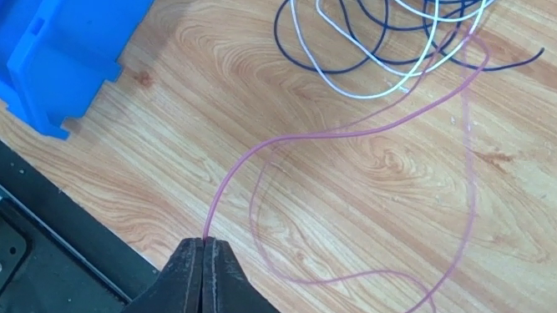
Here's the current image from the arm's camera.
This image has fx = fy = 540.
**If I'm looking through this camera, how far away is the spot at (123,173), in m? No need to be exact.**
Roughly 0.42 m.

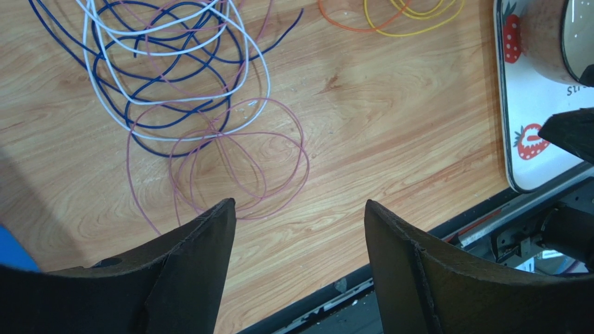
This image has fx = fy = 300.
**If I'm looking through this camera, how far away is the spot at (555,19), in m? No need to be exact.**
Roughly 0.26 m.

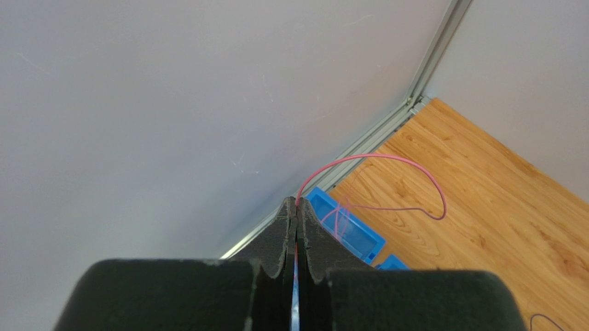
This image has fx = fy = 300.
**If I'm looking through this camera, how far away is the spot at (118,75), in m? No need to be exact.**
Roughly 0.22 m.

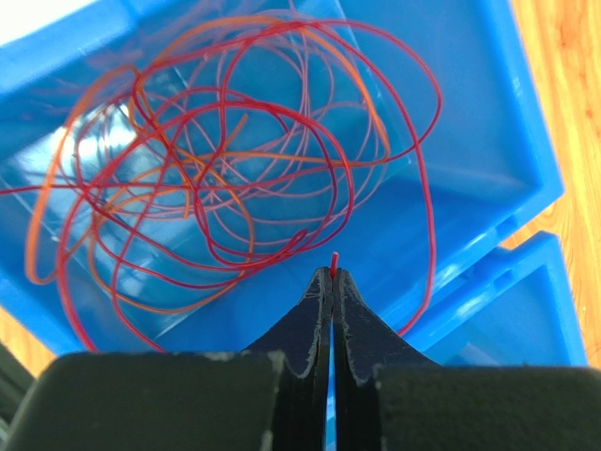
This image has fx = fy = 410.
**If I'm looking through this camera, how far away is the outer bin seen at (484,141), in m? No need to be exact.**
Roughly 0.19 m.

